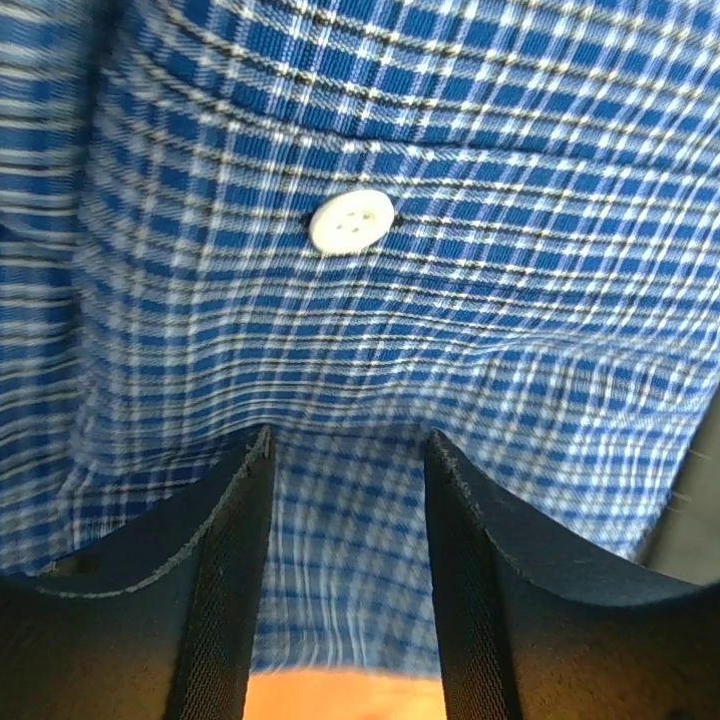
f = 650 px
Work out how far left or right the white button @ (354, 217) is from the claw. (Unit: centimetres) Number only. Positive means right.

0.1

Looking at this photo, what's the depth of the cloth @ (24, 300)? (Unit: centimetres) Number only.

12.1

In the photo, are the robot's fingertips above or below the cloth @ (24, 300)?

below

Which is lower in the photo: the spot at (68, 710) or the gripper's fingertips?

the spot at (68, 710)

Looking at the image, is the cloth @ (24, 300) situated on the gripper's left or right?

left

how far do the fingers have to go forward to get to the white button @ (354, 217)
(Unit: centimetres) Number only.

1.0

